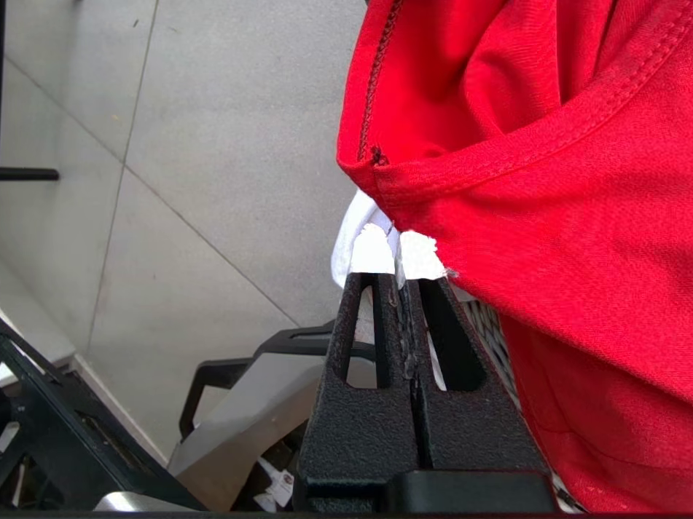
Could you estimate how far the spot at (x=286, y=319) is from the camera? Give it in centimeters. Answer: 80.1 cm
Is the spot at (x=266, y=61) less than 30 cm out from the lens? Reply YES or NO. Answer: NO
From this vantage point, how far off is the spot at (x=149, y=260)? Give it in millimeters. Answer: 975 mm
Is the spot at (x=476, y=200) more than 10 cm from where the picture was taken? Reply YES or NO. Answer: YES
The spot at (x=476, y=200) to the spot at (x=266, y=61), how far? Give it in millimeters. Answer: 625 mm
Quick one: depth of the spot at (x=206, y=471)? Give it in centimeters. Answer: 56.4 cm
